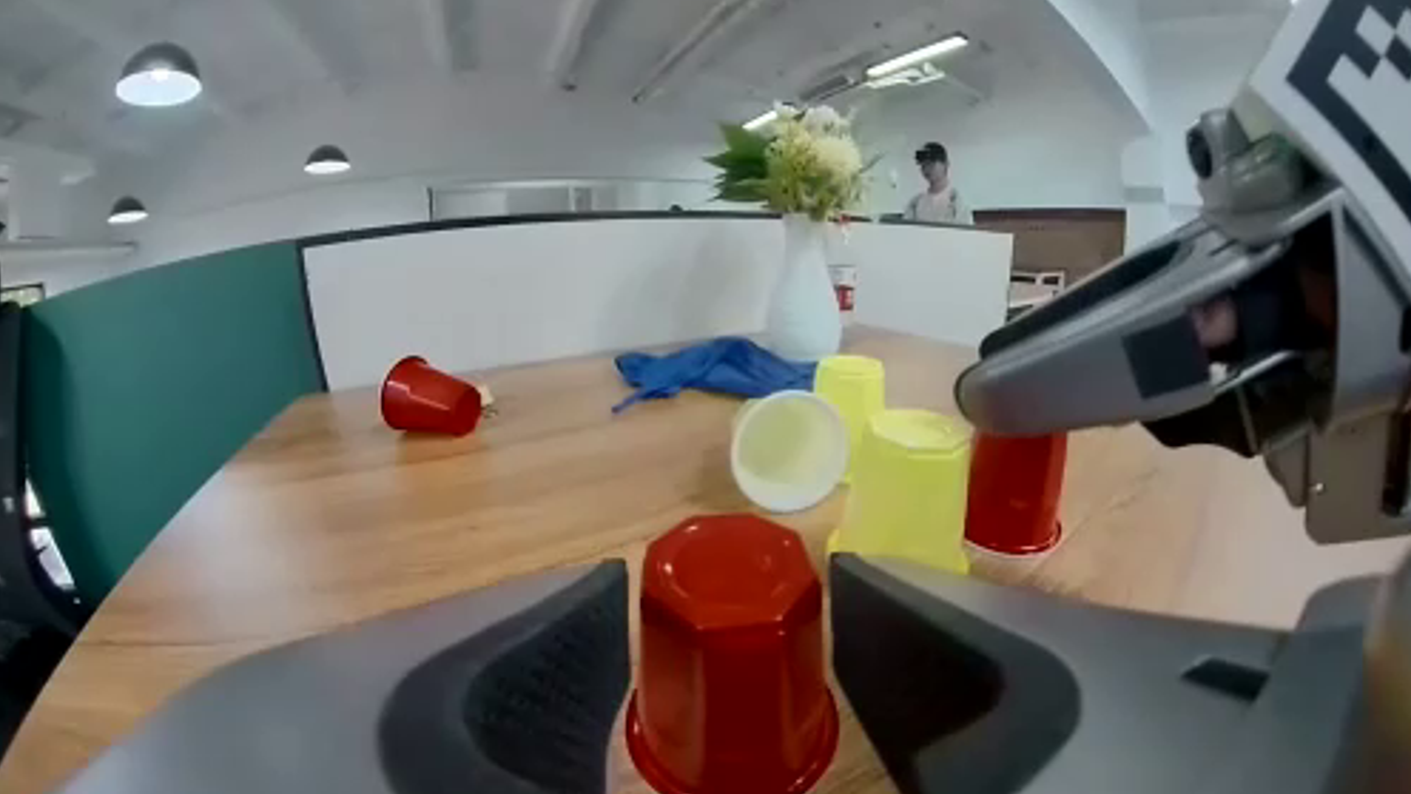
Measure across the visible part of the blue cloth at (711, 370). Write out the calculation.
True span ≈ 20.3 cm
Edges: (626, 379), (793, 362)
Span in pixels = √((793 - 626)² + (379 - 362)²) = 168 px
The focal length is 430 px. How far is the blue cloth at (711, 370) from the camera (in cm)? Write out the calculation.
Depth = focal length · true span / span in pixels = 430 · 20.3 / 168 = 52.0 cm
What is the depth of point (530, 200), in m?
4.955
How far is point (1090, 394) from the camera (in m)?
0.101
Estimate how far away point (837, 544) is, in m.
0.206
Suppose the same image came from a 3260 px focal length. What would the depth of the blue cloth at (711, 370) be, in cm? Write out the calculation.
Depth = focal length · true span / span in pixels = 3260 · 20.3 / 168 = 393.9 cm
